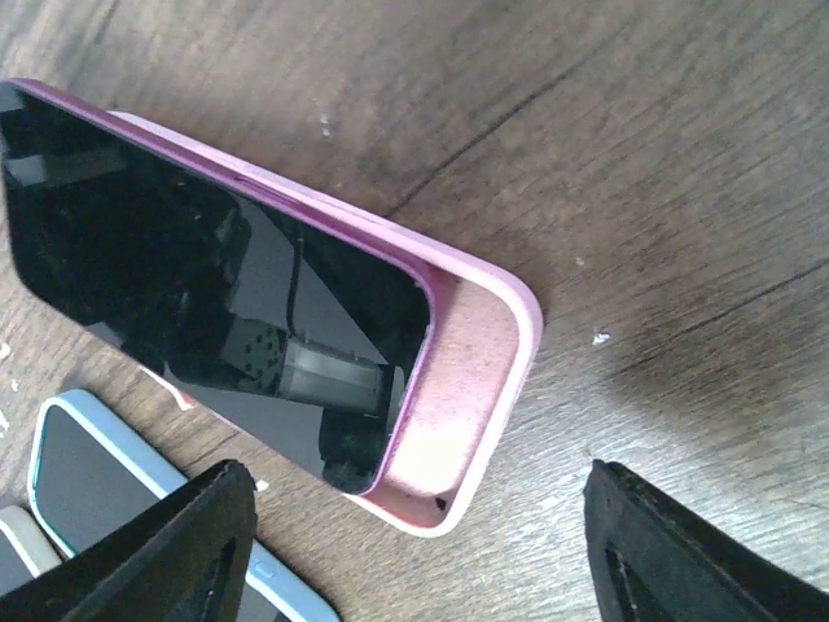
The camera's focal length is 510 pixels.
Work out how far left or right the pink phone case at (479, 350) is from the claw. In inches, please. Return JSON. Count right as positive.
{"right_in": 0.6}
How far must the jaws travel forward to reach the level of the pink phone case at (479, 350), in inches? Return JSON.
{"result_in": 1.4}
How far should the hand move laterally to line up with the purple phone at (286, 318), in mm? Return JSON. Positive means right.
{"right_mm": -34}
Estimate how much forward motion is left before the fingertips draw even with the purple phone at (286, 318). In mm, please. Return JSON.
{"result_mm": 43}
